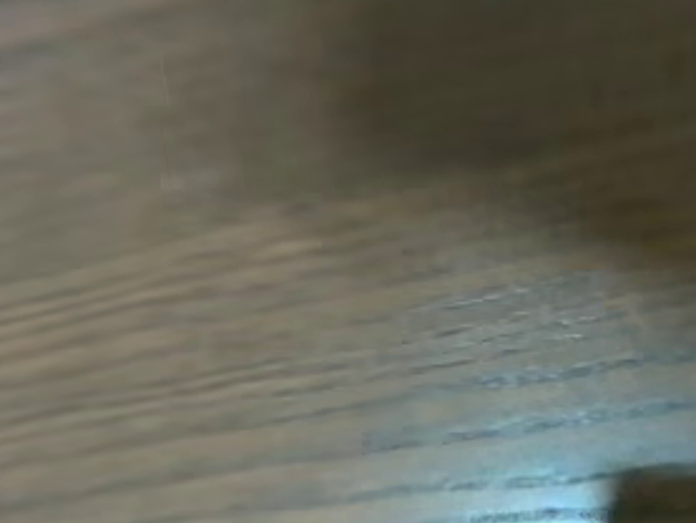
Q: Is point x=599, y=290 further back in the scene than point x=129, y=1?
a. No
b. Yes
A: a. No
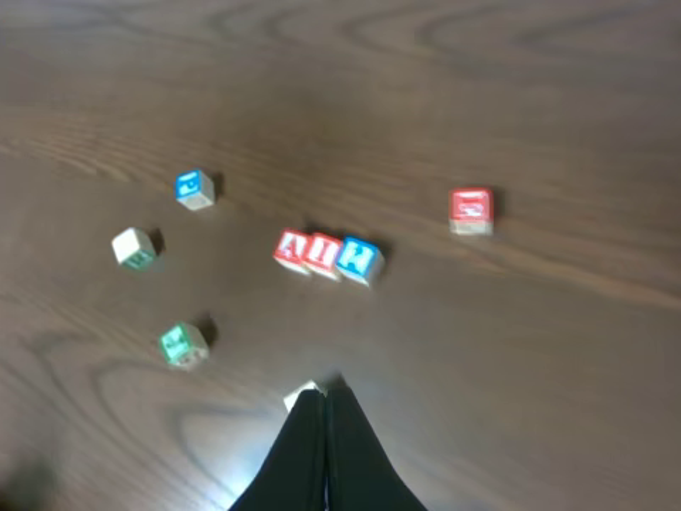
Q: Is point x=400, y=402 further back in the scene than point x=51, y=254?
a. Yes
b. No
A: b. No
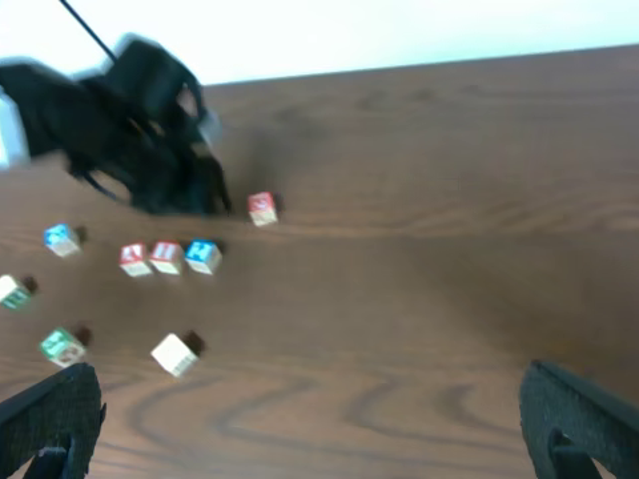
Q: Is point x=614, y=39 further back in the scene than point x=435, y=421?
a. Yes
b. No
A: a. Yes
